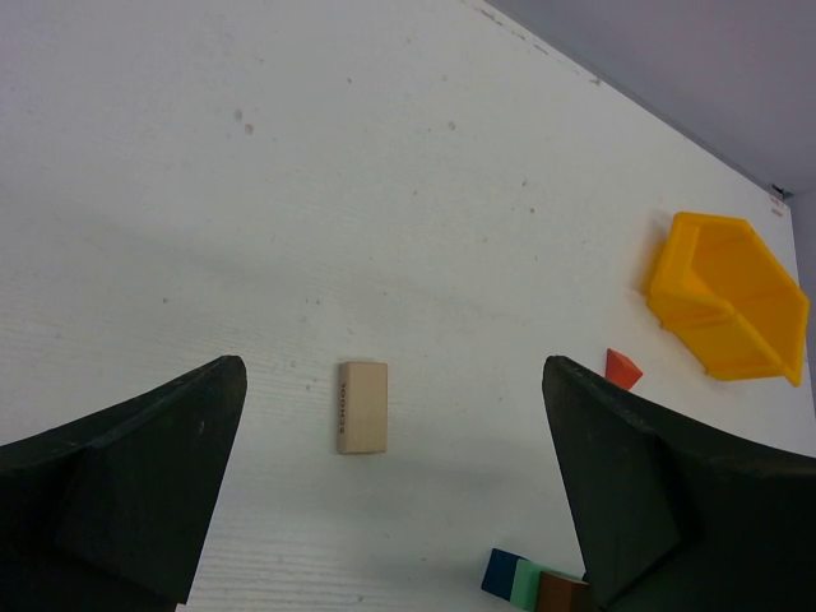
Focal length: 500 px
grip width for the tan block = 3 cm
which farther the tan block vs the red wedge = the red wedge
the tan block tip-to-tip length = 6 cm
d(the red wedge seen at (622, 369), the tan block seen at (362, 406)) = 27 cm
